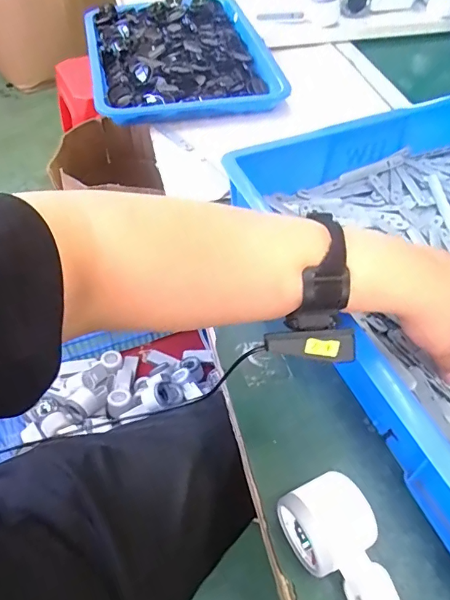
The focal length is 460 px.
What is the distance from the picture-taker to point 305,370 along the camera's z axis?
0.464 m

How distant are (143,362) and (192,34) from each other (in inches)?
32.04

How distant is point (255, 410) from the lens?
0.444m

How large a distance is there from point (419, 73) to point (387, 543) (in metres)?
1.050

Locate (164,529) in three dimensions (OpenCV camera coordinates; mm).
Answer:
(-66, 249, 500)

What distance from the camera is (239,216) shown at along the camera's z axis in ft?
1.115

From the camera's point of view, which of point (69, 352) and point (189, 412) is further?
point (69, 352)

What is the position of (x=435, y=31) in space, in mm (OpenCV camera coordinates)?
(454, -581, 1014)

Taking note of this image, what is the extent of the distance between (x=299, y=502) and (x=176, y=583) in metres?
0.269

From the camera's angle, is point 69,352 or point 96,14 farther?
point 69,352

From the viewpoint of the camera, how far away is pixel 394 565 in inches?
14.35

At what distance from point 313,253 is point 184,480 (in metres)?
0.308

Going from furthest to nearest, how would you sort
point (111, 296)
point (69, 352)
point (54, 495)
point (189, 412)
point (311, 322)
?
point (69, 352)
point (189, 412)
point (54, 495)
point (311, 322)
point (111, 296)

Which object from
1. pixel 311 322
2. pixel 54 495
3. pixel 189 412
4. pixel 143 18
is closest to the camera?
pixel 311 322

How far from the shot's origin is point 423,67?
3.499 ft

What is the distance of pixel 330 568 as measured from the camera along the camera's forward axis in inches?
13.10

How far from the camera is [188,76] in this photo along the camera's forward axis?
0.830 m

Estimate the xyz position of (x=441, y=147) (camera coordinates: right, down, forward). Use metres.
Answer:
(0.309, -0.218, 0.671)

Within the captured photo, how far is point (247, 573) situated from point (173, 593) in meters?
0.541

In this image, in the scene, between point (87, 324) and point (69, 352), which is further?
point (69, 352)

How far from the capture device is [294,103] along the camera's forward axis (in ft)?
2.618

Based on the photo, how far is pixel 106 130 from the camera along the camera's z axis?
1.333 metres

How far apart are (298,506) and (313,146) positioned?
1.380 feet
